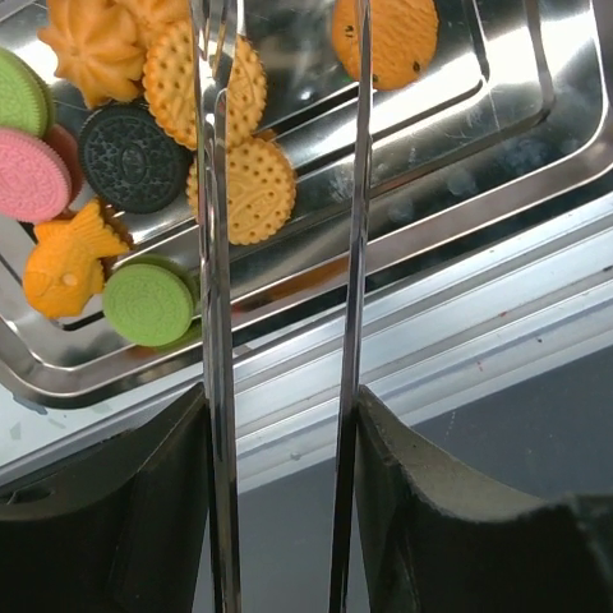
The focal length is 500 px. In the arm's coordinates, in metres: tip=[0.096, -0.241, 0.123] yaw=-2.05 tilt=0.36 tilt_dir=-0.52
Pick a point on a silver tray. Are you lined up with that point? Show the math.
Silver tray: at (538, 101)
Spot straight below the gripper: (286, 253)
Gap right in the picture ≈ 0.111 m
Gap up in the picture ≈ 0.072 m
Picture right, in the arm's axes = (cos(yaw), sin(yaw)) = (cos(-2.05), sin(-2.05)) = (-0.461, -0.887)
Picture up, in the arm's axes = (-sin(yaw), cos(yaw)) = (0.887, -0.461)
Move = gap right * picture right + gap up * picture up = 0.111 * (-0.461, -0.887) + 0.072 * (0.887, -0.461) = (0.013, -0.132) m
Goal = tip + move = (0.096, -0.241) + (0.013, -0.132) = (0.109, -0.373) m
Length of the move = sqrt(0.013^2 + (-0.132)^2) = 0.133 m
Lined up (within 0.02 m)? 0.133 >= 0.02, so no
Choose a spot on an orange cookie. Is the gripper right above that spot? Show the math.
Orange cookie: at (405, 24)
Spot straight below the gripper: (286, 253)
Gap right in the picture ≈ 0.048 m
Gap up in the picture ≈ 0.100 m
Picture right, in the arm's axes = (cos(yaw), sin(yaw)) = (cos(-2.05), sin(-2.05)) = (-0.461, -0.887)
Picture up, in the arm's axes = (-sin(yaw), cos(yaw)) = (0.887, -0.461)
Move = gap right * picture right + gap up * picture up = 0.048 * (-0.461, -0.887) + 0.100 * (0.887, -0.461) = (0.067, -0.089) m
Goal = tip + move = (0.096, -0.241) + (0.067, -0.089) = (0.163, -0.330) m
Length of the move = sqrt(0.067^2 + (-0.089)^2) = 0.111 m
Lined up (within 0.02 m)? 0.111 >= 0.02, so no
